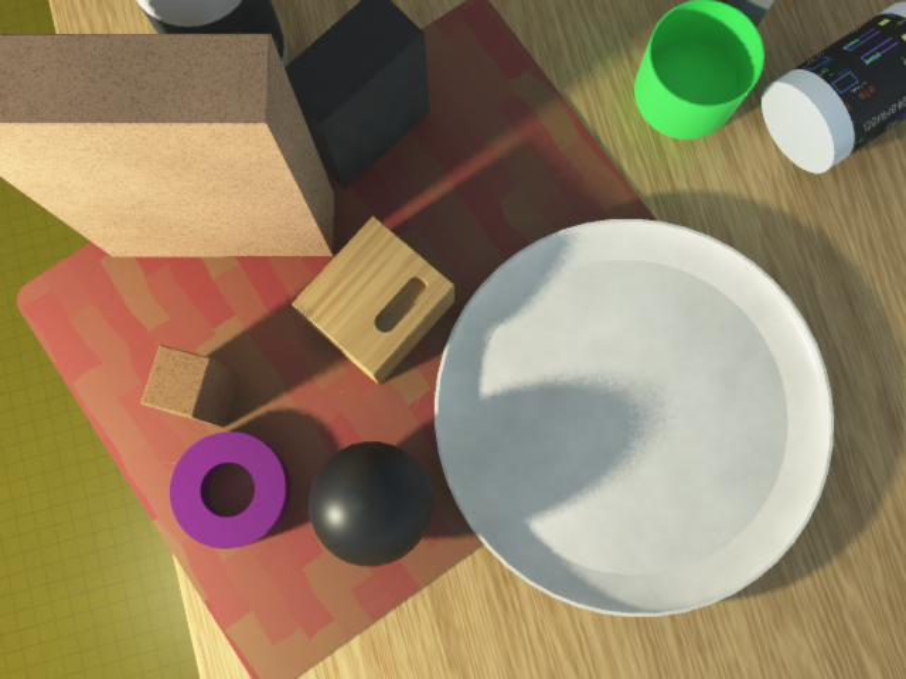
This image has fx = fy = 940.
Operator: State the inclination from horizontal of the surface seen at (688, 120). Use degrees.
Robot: 89
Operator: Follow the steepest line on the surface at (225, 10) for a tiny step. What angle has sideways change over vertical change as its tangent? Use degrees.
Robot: 0
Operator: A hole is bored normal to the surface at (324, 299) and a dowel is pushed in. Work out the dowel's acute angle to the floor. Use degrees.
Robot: 90
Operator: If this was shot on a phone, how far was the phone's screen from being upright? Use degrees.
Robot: 80
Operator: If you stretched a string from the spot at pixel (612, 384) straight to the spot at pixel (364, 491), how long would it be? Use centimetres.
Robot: 17.2
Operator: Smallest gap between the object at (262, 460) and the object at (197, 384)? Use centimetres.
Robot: 0.5
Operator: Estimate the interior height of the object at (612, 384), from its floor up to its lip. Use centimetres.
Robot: 1.3
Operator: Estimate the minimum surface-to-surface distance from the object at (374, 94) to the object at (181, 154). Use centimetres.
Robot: 0.7
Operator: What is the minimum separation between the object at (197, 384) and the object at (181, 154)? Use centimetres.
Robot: 6.8
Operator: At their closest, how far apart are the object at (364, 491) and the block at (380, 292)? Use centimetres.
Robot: 3.7
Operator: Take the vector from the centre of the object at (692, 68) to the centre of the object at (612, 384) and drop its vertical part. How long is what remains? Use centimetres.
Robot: 21.6
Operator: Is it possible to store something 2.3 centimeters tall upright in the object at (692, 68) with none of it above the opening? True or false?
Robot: True.
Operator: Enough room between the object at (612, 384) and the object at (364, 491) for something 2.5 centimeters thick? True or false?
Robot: False.
